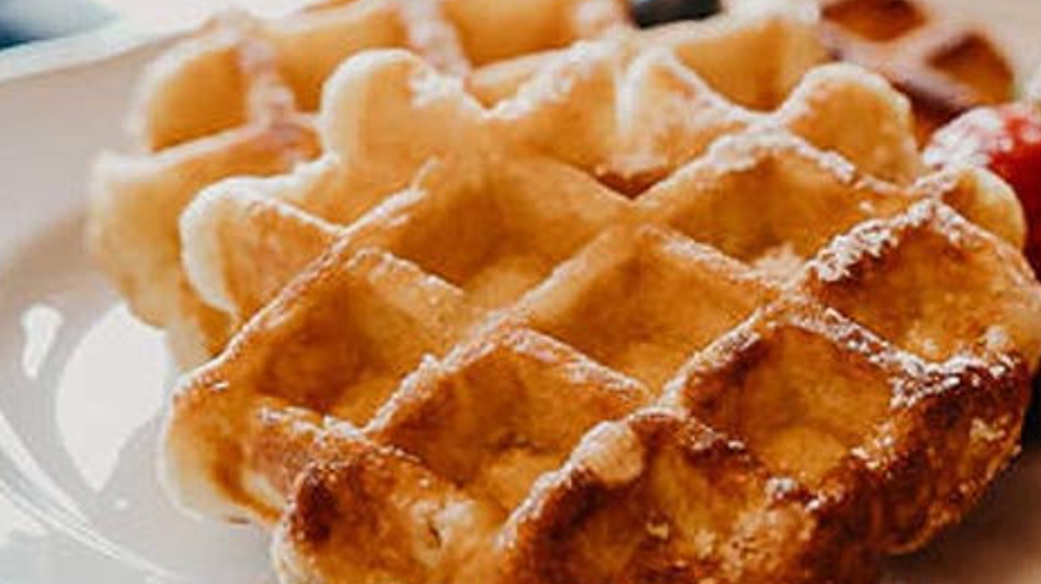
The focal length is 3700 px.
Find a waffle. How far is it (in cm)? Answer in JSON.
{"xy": [486, 48], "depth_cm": 45.6}
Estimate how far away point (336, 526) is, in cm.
35.2
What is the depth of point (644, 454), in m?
0.351
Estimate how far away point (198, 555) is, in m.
0.372
